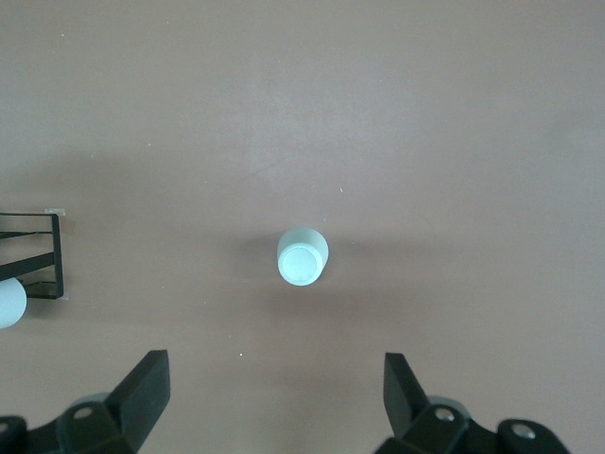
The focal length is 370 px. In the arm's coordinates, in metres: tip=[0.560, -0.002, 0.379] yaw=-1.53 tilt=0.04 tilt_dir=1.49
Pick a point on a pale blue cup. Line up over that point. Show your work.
Pale blue cup: at (303, 246)
Spot straight below the gripper: (304, 249)
Error right in the image ≈ -0.001 m
Error up in the image ≈ 0.003 m
Image right, in the arm's axes = (cos(yaw), sin(yaw)) = (cos(-1.53), sin(-1.53)) = (0.041, -0.999)
Image up, in the arm's axes = (-sin(yaw), cos(yaw)) = (0.999, 0.041)
Move = error right * image right + error up * image up = -0.001 * (0.041, -0.999) + 0.003 * (0.999, 0.041) = (0.003, 0.001) m
Goal = tip + move = (0.560, -0.002) + (0.003, 0.001) = (0.563, -0.001) m
Distance to move = sqrt(0.003^2 + 0.001^2) = 0.003 m
Lined up already (within 0.02 m)? 0.003 < 0.02, so yes
